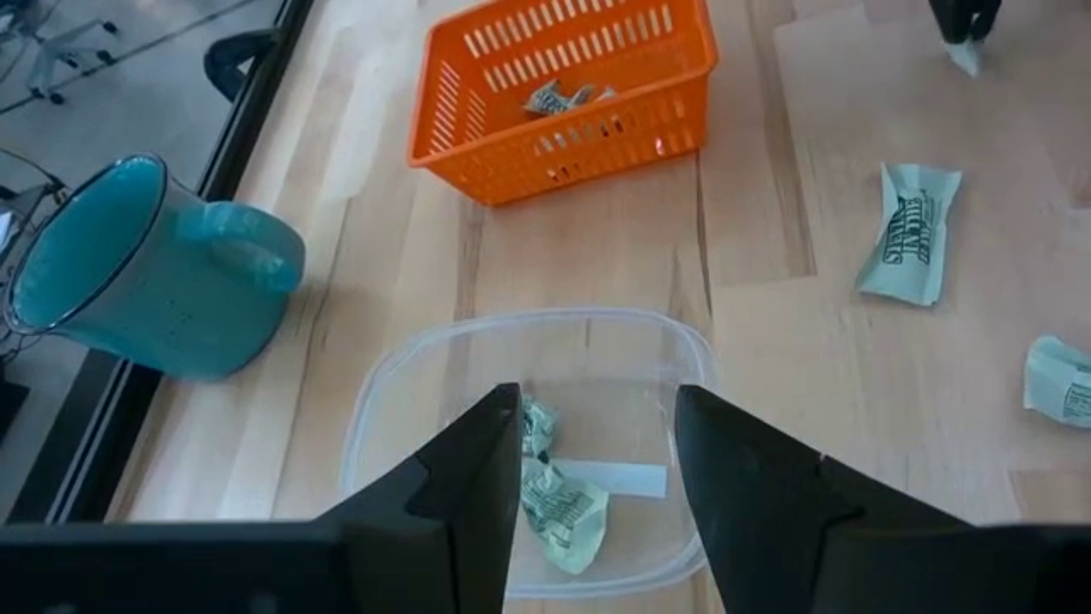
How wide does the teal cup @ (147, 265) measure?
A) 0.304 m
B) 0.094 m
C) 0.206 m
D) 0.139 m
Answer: B
